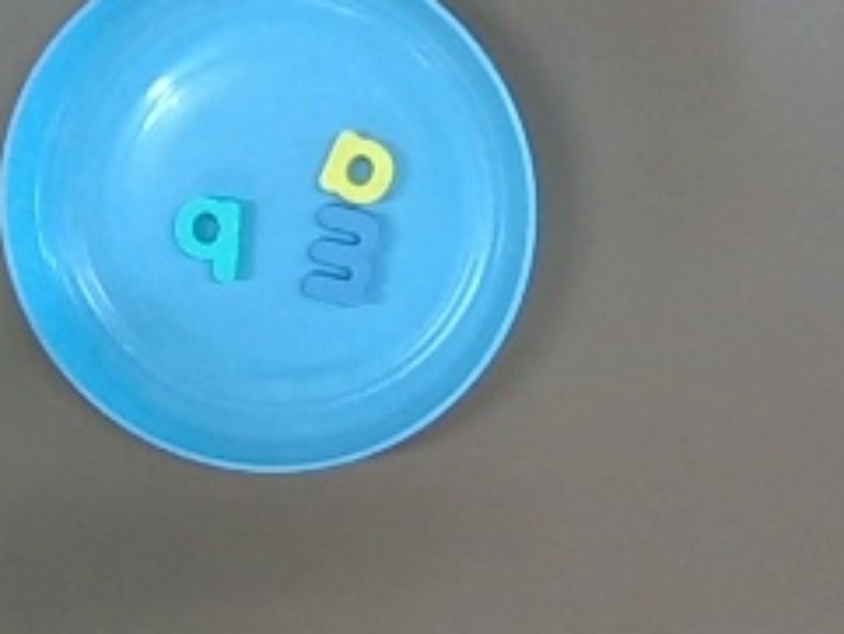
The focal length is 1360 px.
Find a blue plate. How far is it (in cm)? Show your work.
Location: (120, 103)
Opposite edges: (1, 204), (537, 204)
Apparent size = 537 - 1 = 536 px
Physical size ~ 19.8 cm
Distance from the camera = focal length * physical size / apparent size = 1360 * 19.8 / 536 = 50.2 cm
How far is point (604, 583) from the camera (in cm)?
54.5
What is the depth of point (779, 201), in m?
0.526
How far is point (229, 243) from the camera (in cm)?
51.6
